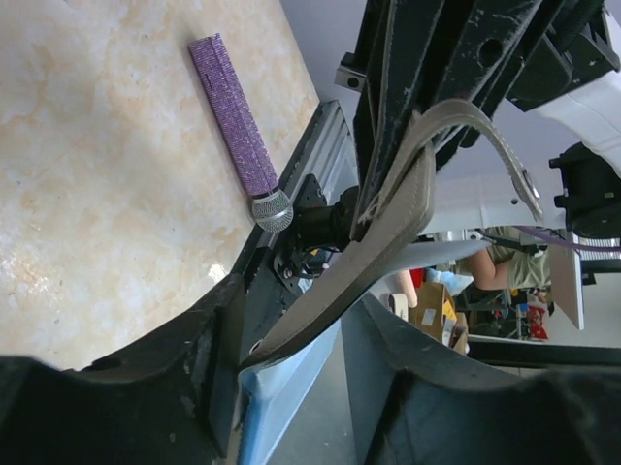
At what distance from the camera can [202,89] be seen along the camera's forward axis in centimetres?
47.0

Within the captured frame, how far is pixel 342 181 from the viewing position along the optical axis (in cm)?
81.3

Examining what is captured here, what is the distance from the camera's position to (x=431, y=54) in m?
0.156

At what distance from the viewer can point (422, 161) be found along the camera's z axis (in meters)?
0.141

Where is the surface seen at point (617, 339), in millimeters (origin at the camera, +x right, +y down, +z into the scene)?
(3032, 1060, 4261)

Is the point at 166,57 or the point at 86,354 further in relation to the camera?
the point at 166,57

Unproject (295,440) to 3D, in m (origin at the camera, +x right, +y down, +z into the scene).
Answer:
(-0.021, 0.290, 0.581)

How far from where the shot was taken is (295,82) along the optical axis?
0.680 m

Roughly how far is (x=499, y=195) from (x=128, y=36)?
0.414 metres

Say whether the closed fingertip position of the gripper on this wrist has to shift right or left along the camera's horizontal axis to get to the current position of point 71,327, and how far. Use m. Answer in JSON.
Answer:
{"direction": "left", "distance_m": 0.175}

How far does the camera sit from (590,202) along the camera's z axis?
427 mm

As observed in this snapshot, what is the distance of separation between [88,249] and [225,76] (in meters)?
0.238

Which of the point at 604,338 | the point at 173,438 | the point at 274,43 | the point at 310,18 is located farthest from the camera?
the point at 604,338

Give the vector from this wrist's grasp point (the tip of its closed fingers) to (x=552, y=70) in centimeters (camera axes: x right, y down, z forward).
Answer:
(15.0, -11.5, 10.3)

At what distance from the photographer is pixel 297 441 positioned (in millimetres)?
584

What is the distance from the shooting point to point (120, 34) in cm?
37.2

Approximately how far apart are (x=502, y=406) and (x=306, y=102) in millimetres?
712

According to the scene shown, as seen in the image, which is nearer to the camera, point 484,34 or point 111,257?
point 484,34

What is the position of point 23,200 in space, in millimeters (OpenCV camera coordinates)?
(-204, -23, 285)

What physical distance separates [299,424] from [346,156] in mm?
506

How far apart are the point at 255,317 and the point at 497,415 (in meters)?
0.498

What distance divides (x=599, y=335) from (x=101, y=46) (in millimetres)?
5185

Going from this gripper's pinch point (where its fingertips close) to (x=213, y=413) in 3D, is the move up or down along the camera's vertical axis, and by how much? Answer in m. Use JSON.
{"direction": "down", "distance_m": 0.019}

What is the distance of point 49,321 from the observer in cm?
29.6

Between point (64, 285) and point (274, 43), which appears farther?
point (274, 43)

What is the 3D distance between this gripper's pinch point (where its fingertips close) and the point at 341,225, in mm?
422

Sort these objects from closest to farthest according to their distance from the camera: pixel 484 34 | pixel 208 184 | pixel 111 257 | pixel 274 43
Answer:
pixel 484 34 < pixel 111 257 < pixel 208 184 < pixel 274 43
